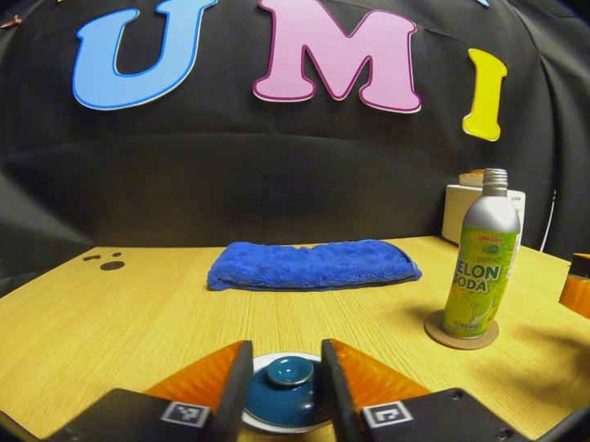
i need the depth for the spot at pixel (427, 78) 424 mm
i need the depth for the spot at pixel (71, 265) 404 mm
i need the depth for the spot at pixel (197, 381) 86 mm
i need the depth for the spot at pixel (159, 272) 403 mm
